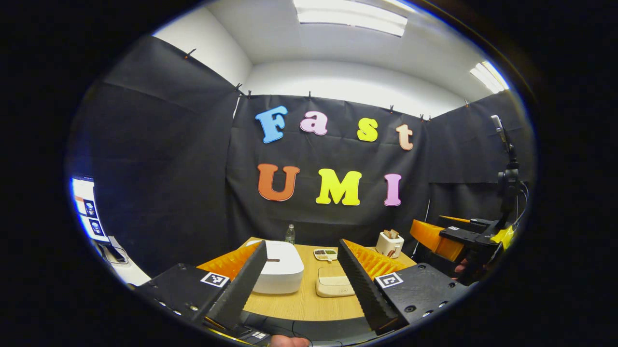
Out of pixel 203,113 and pixel 265,141, which is closer in? Tell me briefly.
=> That's pixel 203,113.
Would you say pixel 355,180 lies more than 300 cm from where the camera is? Reply YES or NO.
=> NO
How far is pixel 320,102 away from pixel 296,232? Tell me briefly.
=> Just about 119.0 cm.
what is distance of pixel 296,232 to the camera
Tell me briefly.
=> That's 105.9 cm.
Please tell me the depth of pixel 289,191 as seen from the camera. Tell me briefly.
=> Roughly 110.6 cm.
